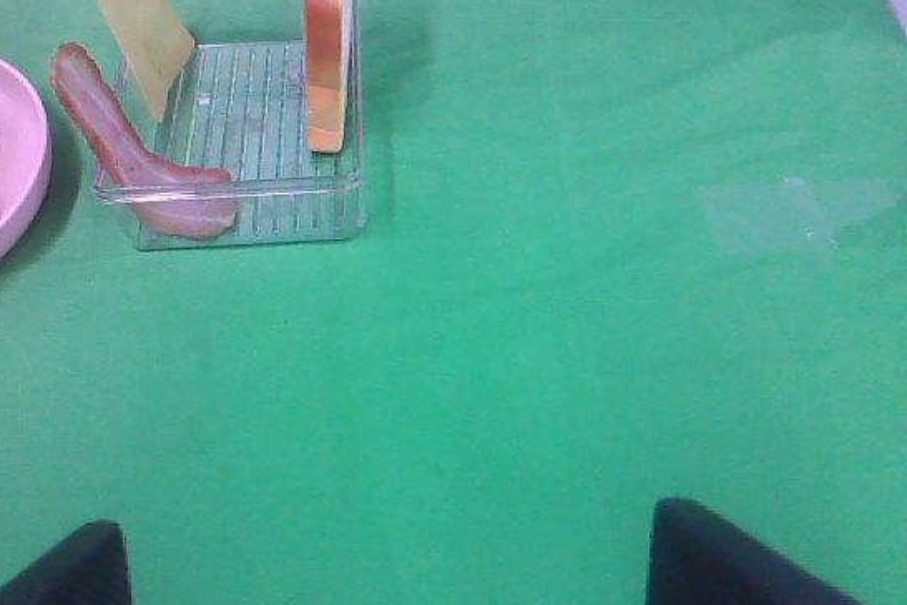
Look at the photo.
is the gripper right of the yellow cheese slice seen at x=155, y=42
Yes
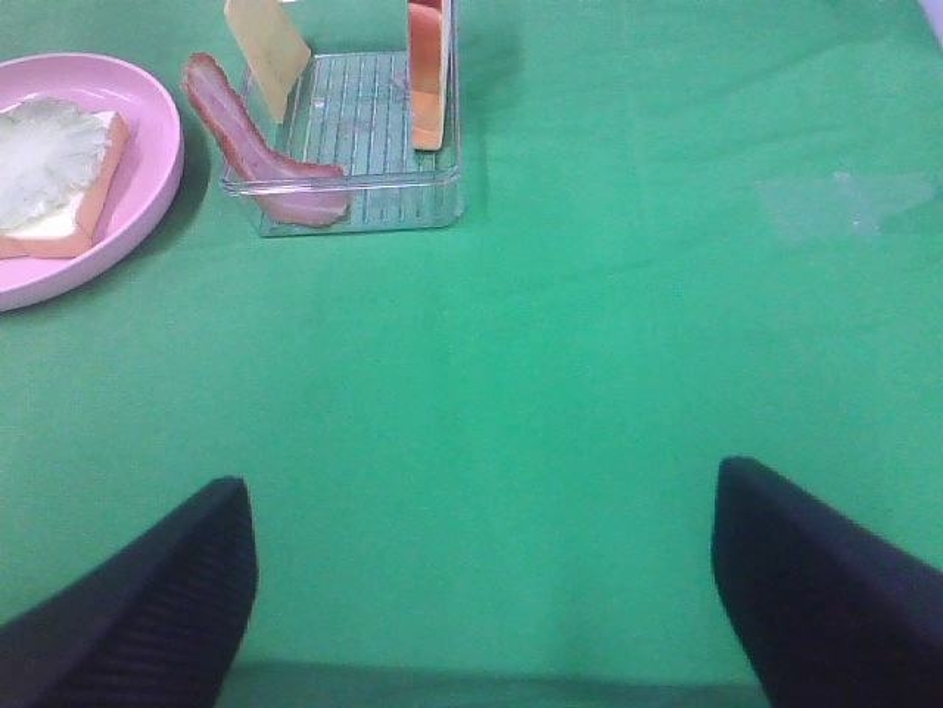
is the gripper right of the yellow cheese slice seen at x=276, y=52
Yes
